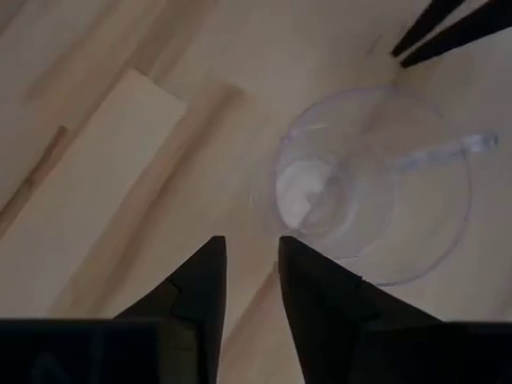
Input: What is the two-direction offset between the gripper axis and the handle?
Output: It needs 4.8 inches to the right and 0.2 inches up.
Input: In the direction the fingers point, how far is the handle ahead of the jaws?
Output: Roughly 4.5 inches ahead of the tips.
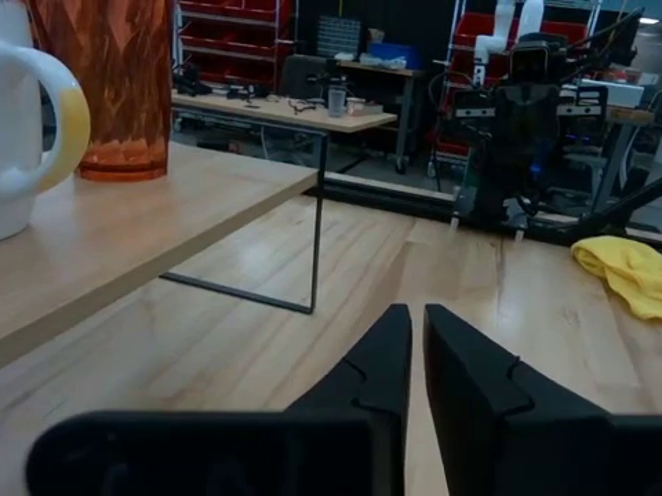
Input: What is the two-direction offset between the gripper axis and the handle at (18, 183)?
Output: It needs 6.7 inches to the left and 0.7 inches up.
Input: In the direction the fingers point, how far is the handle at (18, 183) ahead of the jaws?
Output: Roughly 3.7 inches ahead of the tips.
